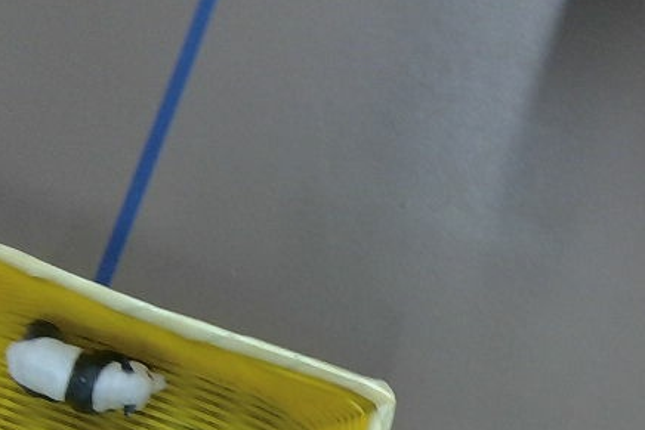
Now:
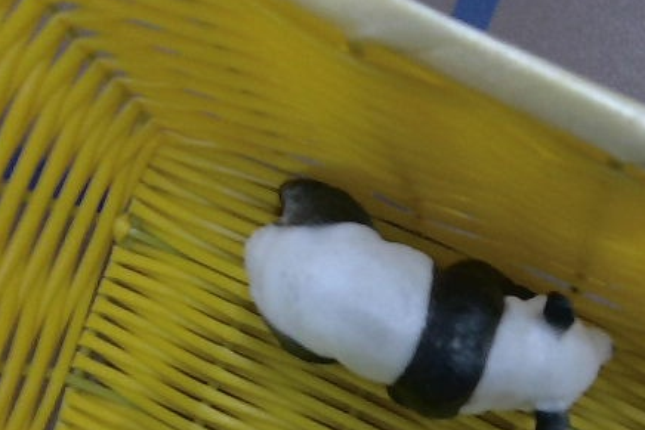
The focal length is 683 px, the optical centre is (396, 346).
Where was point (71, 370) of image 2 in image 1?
out of view
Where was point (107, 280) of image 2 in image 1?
out of view
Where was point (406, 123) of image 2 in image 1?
[62, 300]
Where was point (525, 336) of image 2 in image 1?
[113, 376]
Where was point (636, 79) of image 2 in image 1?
[191, 269]
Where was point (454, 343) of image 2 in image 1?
[83, 380]
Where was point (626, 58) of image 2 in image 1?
[186, 261]
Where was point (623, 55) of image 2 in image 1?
[185, 260]
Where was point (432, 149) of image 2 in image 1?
[75, 308]
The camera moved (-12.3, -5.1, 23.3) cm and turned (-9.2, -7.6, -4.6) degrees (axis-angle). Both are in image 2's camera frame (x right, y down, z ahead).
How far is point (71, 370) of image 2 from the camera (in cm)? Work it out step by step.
Match in image 1: out of view, so can't triangulate
Depth by eye ≈ 18.4 cm
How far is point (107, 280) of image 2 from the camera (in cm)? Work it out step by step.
Match in image 1: out of view, so can't triangulate
Depth by eye ≈ 18.1 cm
